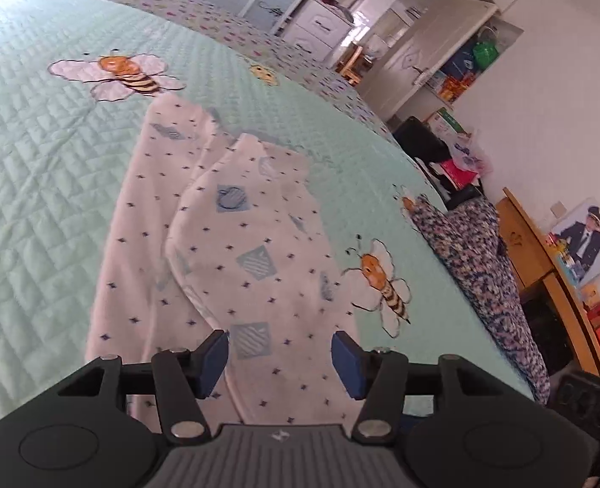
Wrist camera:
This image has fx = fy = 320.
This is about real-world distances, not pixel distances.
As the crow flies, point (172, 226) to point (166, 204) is 2.8 centimetres.
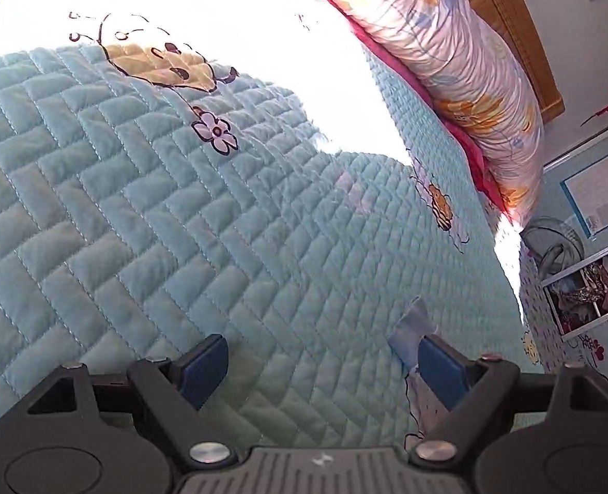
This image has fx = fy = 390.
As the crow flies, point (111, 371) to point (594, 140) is 283.3 centimetres.
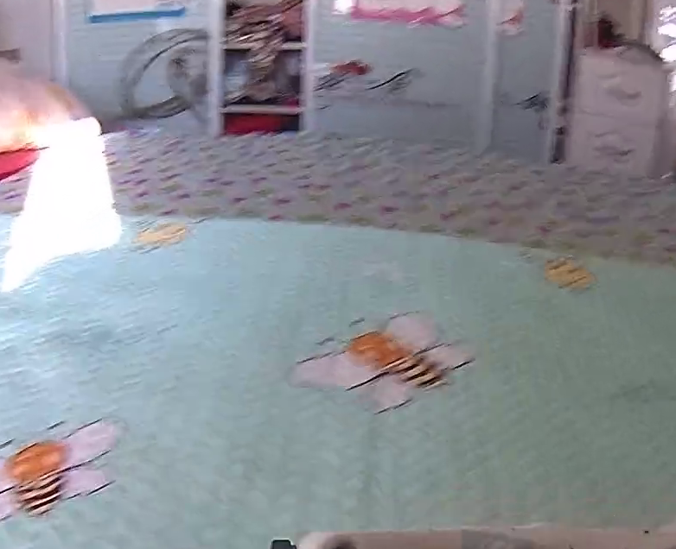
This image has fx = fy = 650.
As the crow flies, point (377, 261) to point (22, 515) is 57.5 centimetres.
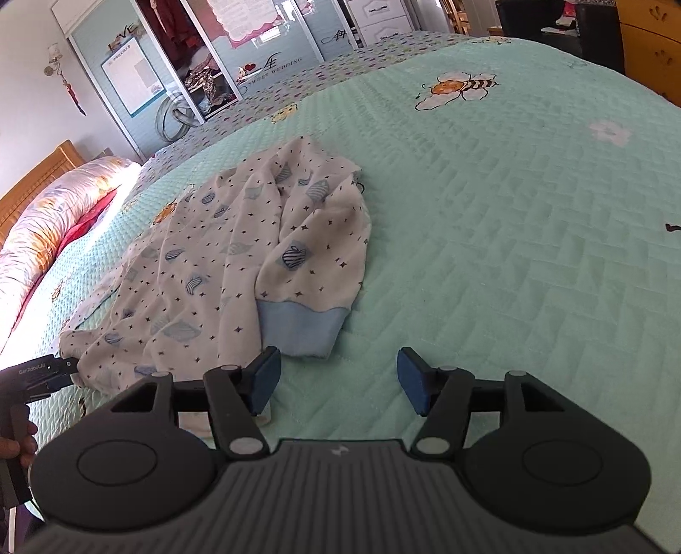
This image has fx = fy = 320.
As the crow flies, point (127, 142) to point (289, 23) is 172.9 centimetres.
